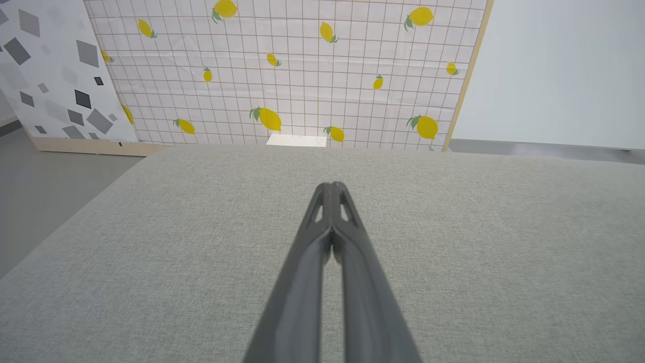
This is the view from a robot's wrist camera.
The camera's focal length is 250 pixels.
How far do you reckon the spot at [118, 76] is from the spot at [69, 80] (mm)? Leave out the unit.

218

Hey, which is nearer the camera, the spot at [568, 238] or the spot at [440, 105]?

spot at [568, 238]

Compute the depth of the spot at [83, 172] in camera coordinates. In mm, please. Leave out the unit.

968

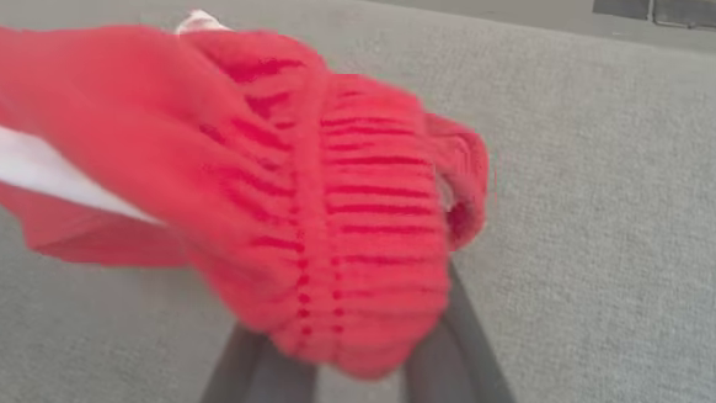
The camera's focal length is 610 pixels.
How far do you reckon the spot at [690, 153] is from the spot at [621, 242] (mm)? Leave out the unit.

67

Compute the depth of the spot at [0, 330] in camera coordinates. In mm, please. Leave out the unit.

313

